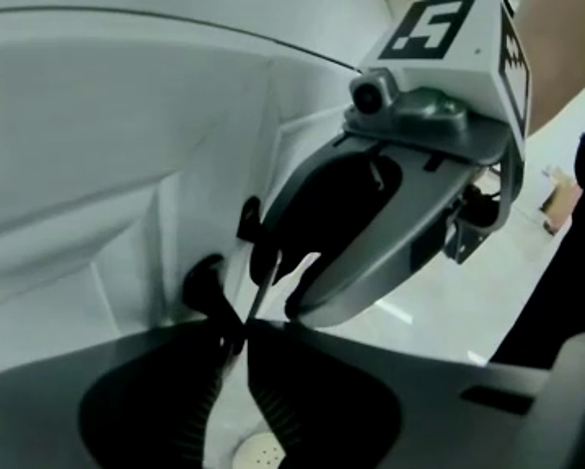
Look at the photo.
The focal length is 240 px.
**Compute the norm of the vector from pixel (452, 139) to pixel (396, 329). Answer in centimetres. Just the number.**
91.1

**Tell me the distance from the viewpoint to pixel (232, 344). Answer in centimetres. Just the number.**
10.8

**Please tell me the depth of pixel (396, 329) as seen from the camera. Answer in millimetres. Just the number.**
880

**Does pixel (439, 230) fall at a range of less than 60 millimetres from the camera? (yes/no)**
no

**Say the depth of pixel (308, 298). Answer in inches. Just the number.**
3.9

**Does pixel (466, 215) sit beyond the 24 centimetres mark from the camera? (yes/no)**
no

